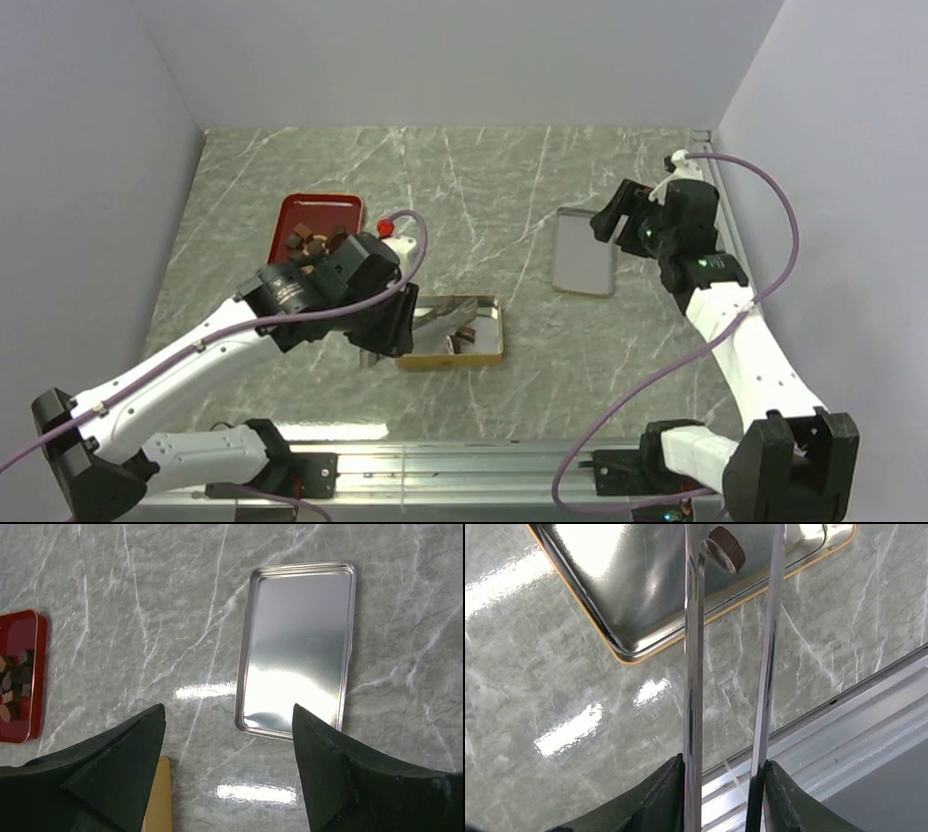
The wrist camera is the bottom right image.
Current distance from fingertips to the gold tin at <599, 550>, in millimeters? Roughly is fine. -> Around 203 mm.
